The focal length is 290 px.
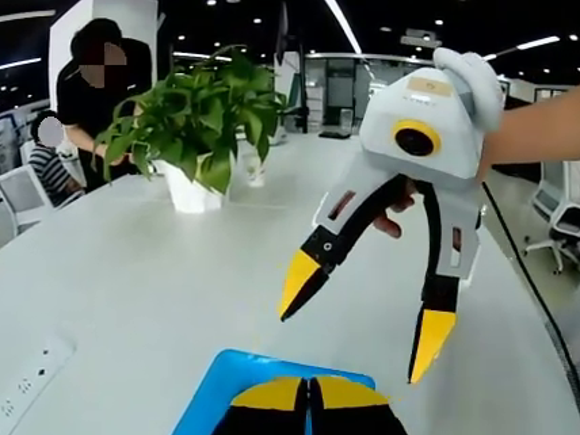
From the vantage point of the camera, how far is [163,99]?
46.6 centimetres

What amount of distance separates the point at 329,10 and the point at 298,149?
4.115 m

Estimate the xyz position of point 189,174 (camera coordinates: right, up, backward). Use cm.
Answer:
(-17.7, 7.9, -47.9)

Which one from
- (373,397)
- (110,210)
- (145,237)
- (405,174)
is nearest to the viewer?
(373,397)

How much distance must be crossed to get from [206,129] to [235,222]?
0.609 feet

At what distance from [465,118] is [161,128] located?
0.486 m

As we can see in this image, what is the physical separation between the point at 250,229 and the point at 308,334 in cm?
27.0

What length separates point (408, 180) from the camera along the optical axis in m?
0.195

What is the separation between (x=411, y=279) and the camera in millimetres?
360

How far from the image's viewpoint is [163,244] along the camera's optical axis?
47.8cm

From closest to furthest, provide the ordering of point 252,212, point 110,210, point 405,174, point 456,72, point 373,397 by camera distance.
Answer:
1. point 373,397
2. point 456,72
3. point 405,174
4. point 252,212
5. point 110,210

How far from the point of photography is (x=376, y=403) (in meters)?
0.074

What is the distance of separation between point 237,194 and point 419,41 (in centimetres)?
572.7

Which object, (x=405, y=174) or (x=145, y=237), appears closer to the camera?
(x=405, y=174)

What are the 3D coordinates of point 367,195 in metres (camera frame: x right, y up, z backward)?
(0.054, 0.016, -0.194)

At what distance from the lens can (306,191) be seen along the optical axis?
0.703m

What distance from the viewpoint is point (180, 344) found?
0.270m

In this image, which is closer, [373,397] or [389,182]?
[373,397]

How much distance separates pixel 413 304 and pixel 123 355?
13.61 inches

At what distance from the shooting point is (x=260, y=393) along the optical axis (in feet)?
0.276

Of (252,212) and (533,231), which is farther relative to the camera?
(533,231)

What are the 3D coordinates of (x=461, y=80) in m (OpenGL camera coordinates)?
(0.097, 0.083, -0.132)

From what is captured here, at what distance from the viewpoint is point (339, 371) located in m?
0.182
